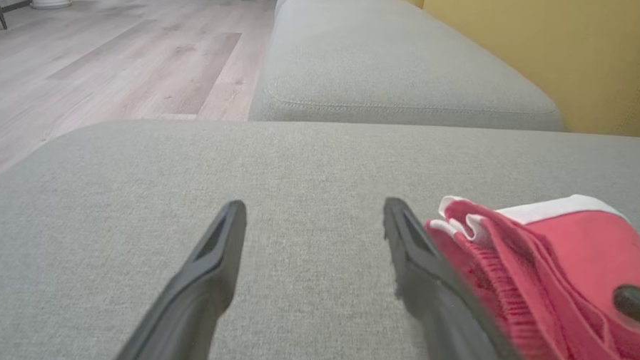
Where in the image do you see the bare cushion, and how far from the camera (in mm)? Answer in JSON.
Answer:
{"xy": [141, 193], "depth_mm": 289}

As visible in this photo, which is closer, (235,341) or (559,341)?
(559,341)

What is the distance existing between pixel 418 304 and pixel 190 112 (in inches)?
51.92

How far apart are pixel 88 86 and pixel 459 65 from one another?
1432 millimetres

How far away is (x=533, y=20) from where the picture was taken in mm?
770

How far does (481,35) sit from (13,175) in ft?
3.551

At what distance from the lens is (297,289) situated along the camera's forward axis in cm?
21.5

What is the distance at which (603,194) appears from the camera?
309 millimetres

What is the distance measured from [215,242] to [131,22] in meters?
2.822

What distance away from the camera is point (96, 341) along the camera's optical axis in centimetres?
18.4

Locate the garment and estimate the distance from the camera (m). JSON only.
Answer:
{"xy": [570, 257], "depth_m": 0.192}

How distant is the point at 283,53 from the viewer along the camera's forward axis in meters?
0.732

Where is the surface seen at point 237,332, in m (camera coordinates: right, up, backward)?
(-0.046, -0.085, -0.192)

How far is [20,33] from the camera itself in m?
2.022

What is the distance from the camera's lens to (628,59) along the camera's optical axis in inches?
21.73

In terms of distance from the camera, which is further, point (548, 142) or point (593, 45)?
point (593, 45)

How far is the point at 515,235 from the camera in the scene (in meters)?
0.175

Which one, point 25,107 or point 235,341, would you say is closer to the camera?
point 235,341

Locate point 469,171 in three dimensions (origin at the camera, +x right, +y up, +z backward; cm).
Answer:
(14.1, 0.8, -33.2)
